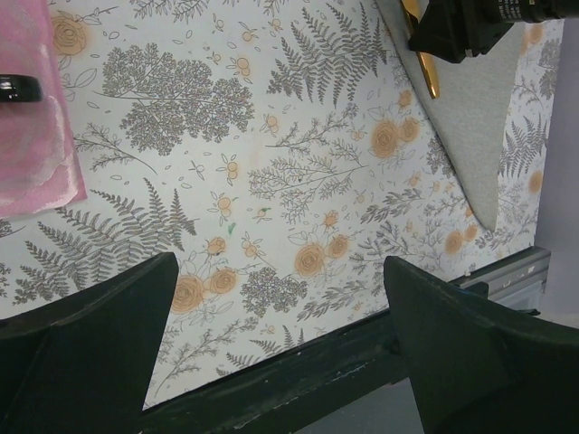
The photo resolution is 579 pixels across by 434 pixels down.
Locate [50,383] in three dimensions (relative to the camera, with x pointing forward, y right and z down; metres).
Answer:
(0.070, -0.046, 0.033)

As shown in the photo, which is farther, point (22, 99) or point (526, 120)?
point (526, 120)

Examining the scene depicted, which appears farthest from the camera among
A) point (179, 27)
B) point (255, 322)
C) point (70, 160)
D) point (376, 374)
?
point (376, 374)

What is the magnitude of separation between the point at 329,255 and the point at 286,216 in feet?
0.269

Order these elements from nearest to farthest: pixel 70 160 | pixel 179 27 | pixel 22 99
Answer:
pixel 22 99, pixel 70 160, pixel 179 27

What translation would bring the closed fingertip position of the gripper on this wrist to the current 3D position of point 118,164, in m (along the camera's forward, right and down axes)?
(0.149, -0.138, -0.066)

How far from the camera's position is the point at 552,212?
0.658 m

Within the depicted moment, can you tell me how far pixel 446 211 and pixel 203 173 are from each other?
36.3 centimetres

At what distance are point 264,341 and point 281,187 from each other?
0.593 feet

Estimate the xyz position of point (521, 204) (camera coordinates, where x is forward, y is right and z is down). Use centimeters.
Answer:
(60.7, 41.3, -2.7)

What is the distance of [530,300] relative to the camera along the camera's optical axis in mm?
701

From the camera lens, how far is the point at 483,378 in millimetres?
77

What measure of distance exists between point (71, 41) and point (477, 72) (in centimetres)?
47.8

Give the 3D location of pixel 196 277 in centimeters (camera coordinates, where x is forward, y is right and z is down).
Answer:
(35.5, -8.6, 5.7)

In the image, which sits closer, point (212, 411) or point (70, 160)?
point (70, 160)

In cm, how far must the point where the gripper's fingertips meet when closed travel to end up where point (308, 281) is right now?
28.1

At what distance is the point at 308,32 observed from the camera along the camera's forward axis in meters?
0.351

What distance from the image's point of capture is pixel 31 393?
6.5 centimetres

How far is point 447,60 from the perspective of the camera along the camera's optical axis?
1.215ft

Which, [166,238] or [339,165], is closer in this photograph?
[166,238]

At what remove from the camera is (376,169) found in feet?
1.425

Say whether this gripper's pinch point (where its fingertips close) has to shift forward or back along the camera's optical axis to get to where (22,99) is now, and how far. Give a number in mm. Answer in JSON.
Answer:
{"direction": "forward", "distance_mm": 53}

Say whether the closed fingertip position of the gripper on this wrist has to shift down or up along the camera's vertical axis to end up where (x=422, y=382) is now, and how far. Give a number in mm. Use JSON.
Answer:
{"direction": "down", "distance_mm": 33}

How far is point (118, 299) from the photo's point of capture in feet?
0.324

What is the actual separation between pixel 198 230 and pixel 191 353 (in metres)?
0.135

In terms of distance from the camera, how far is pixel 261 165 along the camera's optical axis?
360 millimetres

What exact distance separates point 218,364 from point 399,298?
313 millimetres
